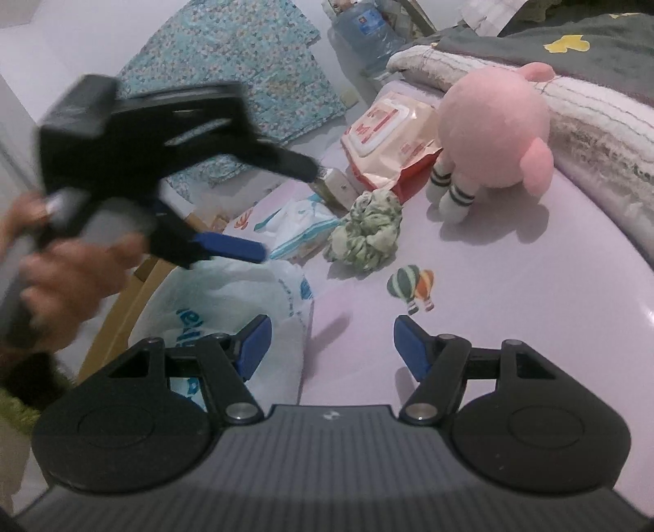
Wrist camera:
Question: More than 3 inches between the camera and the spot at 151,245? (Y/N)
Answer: Y

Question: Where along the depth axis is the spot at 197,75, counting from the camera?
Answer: Depth: 1.358 meters.

